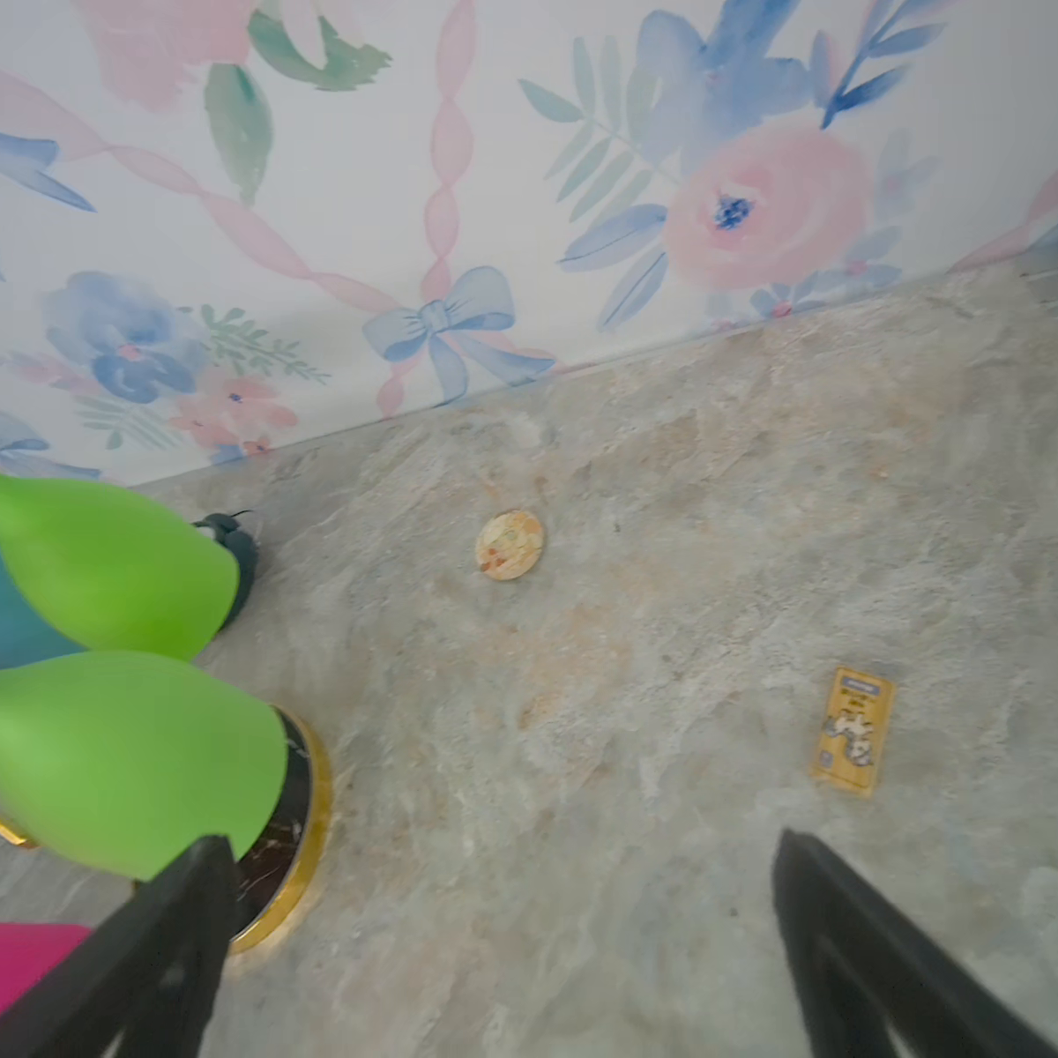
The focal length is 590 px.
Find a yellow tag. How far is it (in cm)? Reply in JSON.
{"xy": [858, 711], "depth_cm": 31.6}
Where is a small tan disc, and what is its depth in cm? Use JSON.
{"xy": [510, 538], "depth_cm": 46.6}
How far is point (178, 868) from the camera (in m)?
0.084
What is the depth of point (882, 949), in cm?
6.8
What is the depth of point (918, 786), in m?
0.303
